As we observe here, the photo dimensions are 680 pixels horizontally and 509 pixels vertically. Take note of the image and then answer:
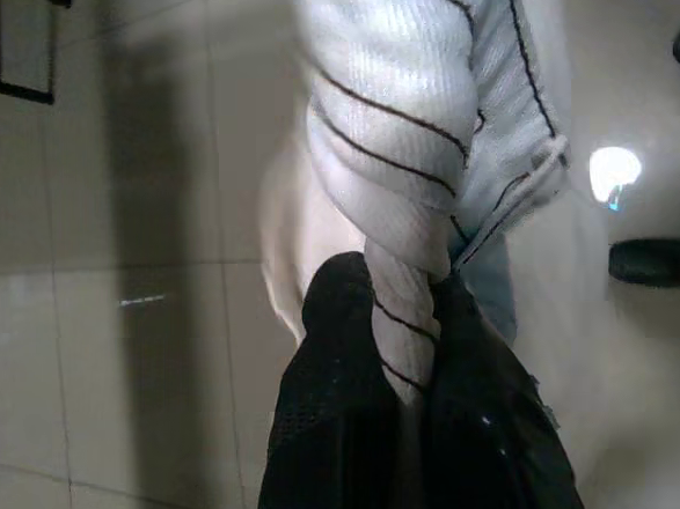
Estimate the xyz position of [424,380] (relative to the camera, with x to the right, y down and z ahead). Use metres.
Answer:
(0.011, 0.017, 0.062)

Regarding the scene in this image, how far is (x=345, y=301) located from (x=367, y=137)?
0.025 m

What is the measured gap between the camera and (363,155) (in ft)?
0.202

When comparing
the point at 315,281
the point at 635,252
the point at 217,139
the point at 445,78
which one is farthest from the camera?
the point at 217,139

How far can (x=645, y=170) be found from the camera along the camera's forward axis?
0.682 meters

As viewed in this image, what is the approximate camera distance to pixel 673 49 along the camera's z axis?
656mm

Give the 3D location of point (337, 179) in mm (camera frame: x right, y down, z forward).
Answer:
(0, -10, 65)

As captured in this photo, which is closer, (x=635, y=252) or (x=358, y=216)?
(x=358, y=216)

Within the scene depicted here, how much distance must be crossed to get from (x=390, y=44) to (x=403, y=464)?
0.180 ft

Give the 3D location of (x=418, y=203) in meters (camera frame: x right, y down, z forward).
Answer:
(0.010, -0.007, 0.061)

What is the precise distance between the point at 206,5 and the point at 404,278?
107.7 centimetres

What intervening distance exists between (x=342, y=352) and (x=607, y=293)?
76.5 centimetres

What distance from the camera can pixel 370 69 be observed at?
0.199 ft

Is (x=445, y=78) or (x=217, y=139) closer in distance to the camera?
(x=445, y=78)

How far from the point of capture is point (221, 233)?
0.969 metres

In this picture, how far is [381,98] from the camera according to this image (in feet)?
0.197

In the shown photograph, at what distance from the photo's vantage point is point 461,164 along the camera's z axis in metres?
0.063

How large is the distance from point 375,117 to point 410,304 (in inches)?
1.00

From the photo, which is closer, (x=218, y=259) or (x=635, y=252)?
(x=635, y=252)

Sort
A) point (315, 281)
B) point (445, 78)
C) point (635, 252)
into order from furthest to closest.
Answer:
point (635, 252) → point (315, 281) → point (445, 78)

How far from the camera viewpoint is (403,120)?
6.0 centimetres

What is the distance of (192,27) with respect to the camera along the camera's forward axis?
0.976m
